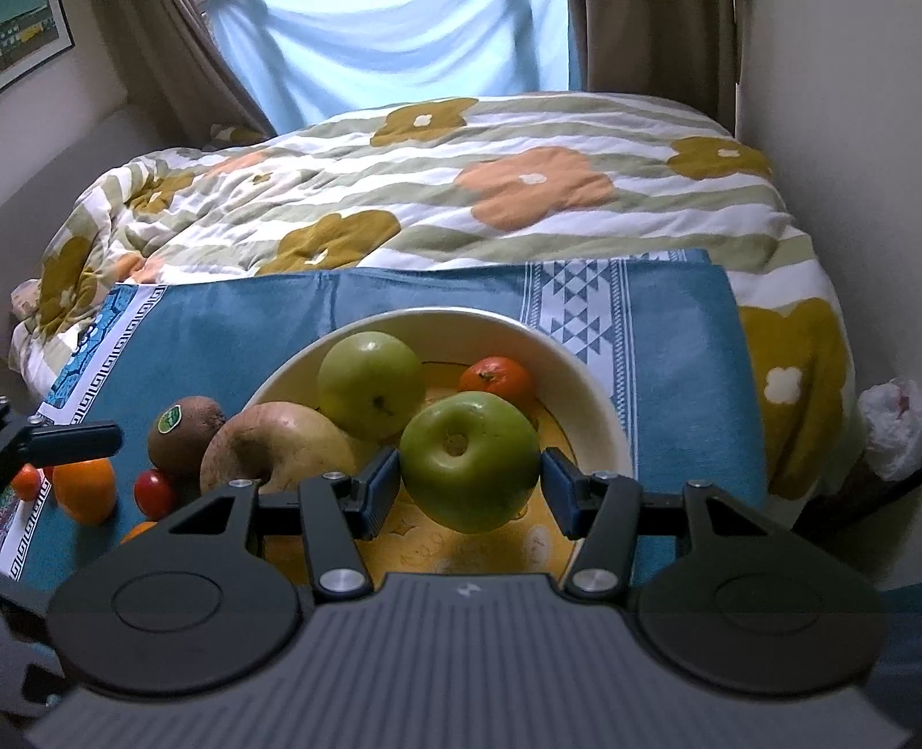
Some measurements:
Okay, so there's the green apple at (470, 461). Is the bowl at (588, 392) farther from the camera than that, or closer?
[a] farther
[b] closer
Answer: [a] farther
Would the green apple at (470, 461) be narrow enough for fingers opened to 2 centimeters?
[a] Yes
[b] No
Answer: [b] No
